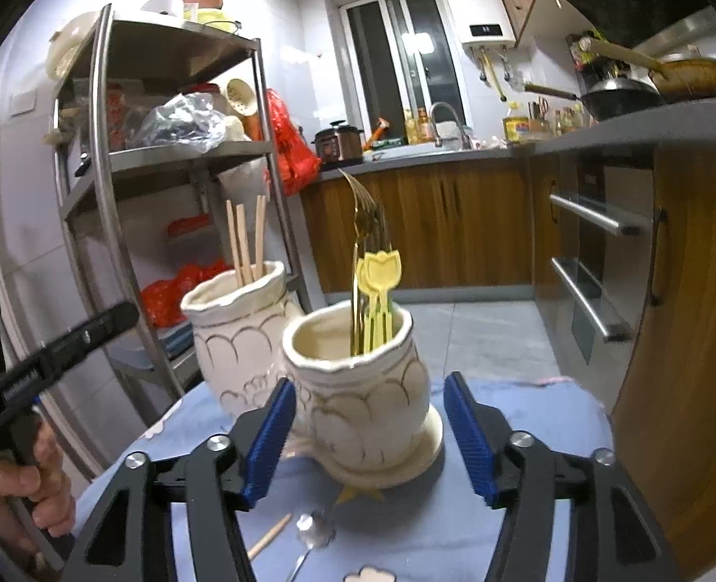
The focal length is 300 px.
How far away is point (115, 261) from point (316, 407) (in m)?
0.49

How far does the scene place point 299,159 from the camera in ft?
4.39

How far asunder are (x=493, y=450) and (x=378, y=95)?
2346 millimetres

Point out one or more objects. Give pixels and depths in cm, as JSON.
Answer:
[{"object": "yellow tulip-topped utensils", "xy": [379, 286], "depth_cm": 19.8}, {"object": "metal spoon", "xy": [307, 543], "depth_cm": 15.0}, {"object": "single wooden chopstick", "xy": [269, 534], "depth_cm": 15.5}, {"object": "gold forks", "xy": [364, 212], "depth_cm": 21.2}]

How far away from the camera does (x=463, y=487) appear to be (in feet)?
0.56

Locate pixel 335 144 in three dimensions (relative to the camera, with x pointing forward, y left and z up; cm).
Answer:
(157.1, 13.2, 82.4)

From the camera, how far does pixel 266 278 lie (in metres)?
0.19

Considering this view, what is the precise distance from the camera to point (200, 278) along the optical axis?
685mm

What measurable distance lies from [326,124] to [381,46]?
800mm

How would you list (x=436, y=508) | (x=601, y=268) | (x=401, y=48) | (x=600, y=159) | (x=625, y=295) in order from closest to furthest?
(x=436, y=508) → (x=625, y=295) → (x=600, y=159) → (x=601, y=268) → (x=401, y=48)

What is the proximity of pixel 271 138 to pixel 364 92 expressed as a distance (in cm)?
152.3

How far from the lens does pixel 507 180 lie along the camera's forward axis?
1245mm

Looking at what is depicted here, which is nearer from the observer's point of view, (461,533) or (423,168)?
(461,533)

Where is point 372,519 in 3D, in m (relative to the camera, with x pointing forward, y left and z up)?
(0.165, -0.008, -0.155)

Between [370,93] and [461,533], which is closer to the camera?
[461,533]

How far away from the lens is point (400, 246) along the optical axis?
1568mm

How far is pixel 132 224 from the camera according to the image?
736mm

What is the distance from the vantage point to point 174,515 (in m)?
0.17
